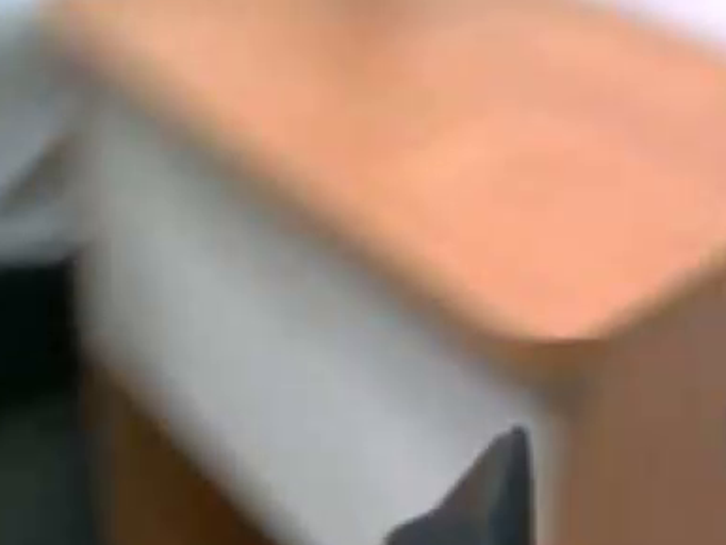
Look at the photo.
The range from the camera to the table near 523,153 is 40.6 cm.
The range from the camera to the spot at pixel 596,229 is 34.8 cm.
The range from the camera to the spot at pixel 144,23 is 51.2 cm.
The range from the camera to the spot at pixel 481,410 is 32.6 cm.
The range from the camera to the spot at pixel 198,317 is 48.0 cm.
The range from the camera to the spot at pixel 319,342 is 39.5 cm.
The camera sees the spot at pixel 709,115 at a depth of 45.7 cm.
